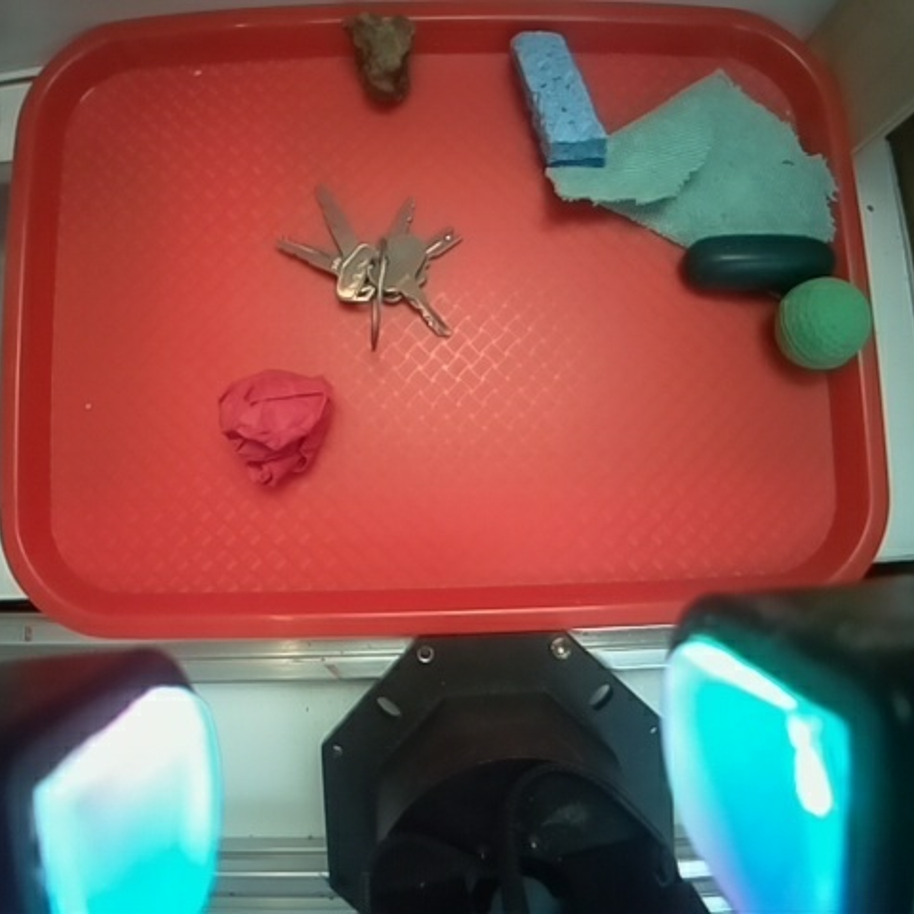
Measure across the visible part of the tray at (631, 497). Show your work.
Physical size ~ 36.2 cm
Edges: (4, 332), (769, 305)
Apparent size = sqrt((769 - 4)**2 + (332 - 305)**2) = 765 px
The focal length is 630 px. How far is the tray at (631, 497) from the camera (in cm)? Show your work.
Distance from the camera = focal length * physical size / apparent size = 630 * 36.2 / 765 = 29.8 cm
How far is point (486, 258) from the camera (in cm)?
29.8
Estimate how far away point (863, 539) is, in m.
0.28
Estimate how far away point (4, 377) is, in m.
0.28
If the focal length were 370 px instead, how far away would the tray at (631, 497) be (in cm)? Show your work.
Distance from the camera = focal length * physical size / apparent size = 370 * 36.2 / 765 = 17.5 cm
